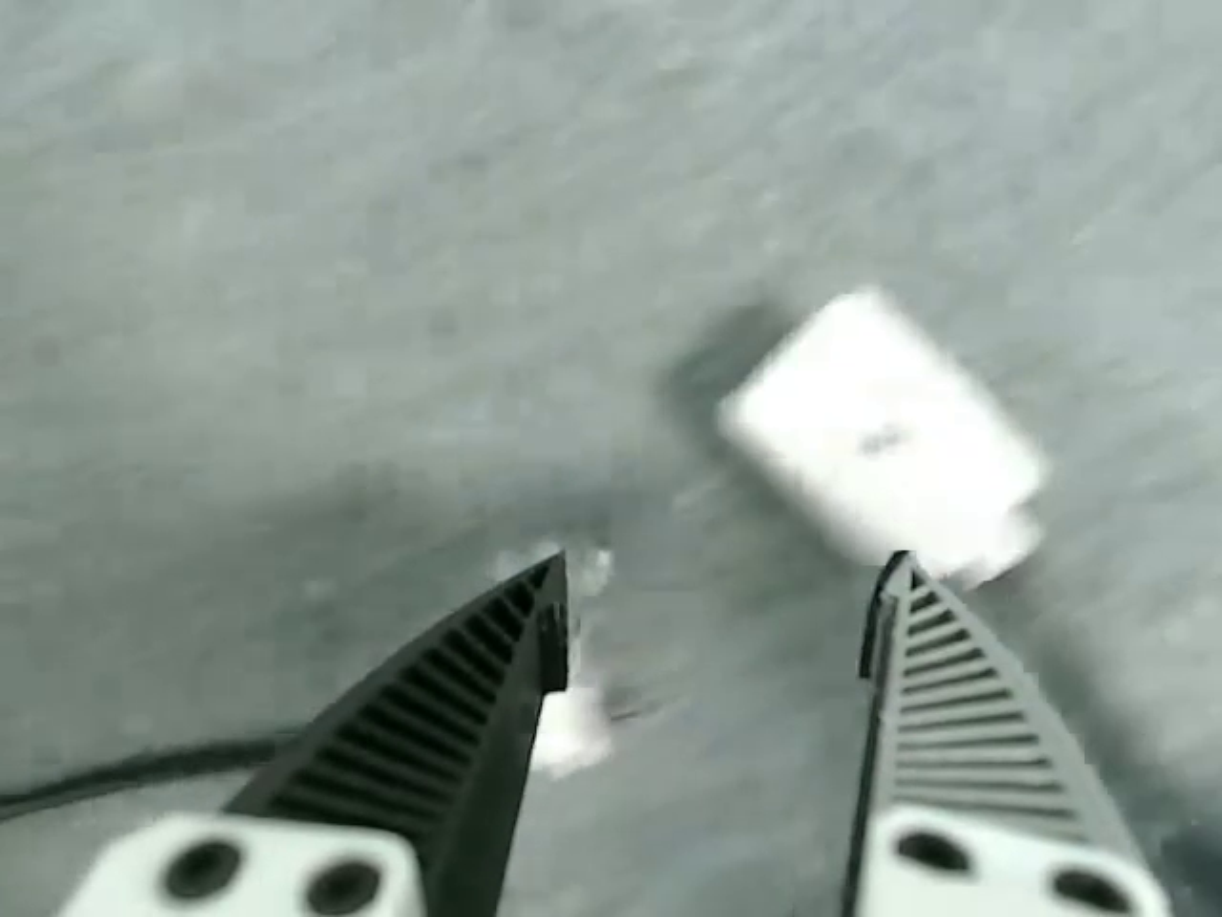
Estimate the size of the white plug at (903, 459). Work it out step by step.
Real size ≈ 6.1 cm
Endpoints: (784, 344), (1013, 566)
Apparent size = sqrt((1013 - 784)^2 + (566 - 344)^2) = 319 px
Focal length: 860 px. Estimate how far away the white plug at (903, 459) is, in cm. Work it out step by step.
Distance from the camera = focal length * real size / apparent size = 860 * 6.1 / 319 = 16.4 cm
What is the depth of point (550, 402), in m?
0.173
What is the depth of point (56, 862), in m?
0.174
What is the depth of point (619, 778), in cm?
16.8
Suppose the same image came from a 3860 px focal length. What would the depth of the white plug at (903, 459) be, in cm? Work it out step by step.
Distance from the camera = focal length * real size / apparent size = 3860 * 6.1 / 319 = 73.8 cm
